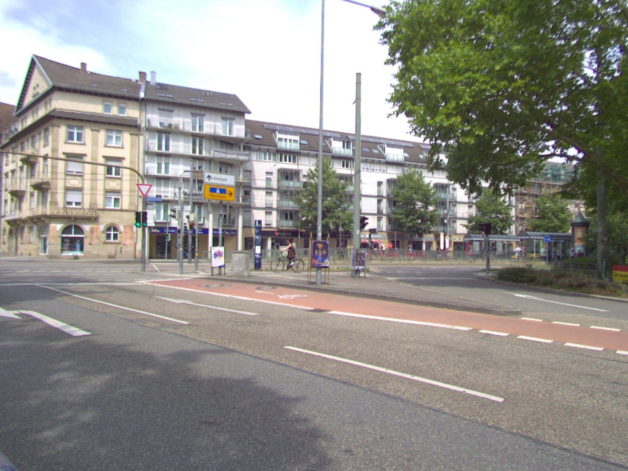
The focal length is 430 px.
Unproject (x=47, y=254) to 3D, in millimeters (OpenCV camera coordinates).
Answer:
(-29906, 2092, 49666)

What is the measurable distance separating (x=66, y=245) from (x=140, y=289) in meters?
40.6

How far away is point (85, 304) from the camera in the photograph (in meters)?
10.7

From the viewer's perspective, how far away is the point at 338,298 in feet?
41.1

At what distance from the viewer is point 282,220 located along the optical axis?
207 feet

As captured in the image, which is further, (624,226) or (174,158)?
(174,158)

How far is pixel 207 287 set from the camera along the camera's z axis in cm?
1593

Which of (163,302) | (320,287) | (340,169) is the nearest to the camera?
(163,302)

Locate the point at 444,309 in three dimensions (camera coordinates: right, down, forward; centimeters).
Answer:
(322, 175, 1050)

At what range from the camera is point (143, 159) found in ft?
172

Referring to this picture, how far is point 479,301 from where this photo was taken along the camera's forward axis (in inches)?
442

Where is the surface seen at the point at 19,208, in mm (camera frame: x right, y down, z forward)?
(-38550, -3429, 58151)

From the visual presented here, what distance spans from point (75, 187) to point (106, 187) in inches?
118

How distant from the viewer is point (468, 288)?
1686cm

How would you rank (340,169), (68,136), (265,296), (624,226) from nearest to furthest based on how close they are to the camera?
1. (265,296)
2. (624,226)
3. (68,136)
4. (340,169)

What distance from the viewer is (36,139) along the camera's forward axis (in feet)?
176

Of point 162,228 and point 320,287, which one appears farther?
point 162,228

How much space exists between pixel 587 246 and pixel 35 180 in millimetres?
58541

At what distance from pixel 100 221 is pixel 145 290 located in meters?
40.0

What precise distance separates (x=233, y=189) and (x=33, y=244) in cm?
4447

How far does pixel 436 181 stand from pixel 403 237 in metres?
11.7

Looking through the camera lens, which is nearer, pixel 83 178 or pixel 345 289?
pixel 345 289

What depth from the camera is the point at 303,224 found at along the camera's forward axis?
58877 mm
